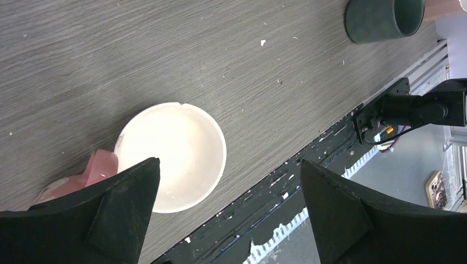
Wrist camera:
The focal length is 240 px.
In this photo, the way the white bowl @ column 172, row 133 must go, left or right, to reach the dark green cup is right.
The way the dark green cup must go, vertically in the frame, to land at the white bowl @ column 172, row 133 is down.
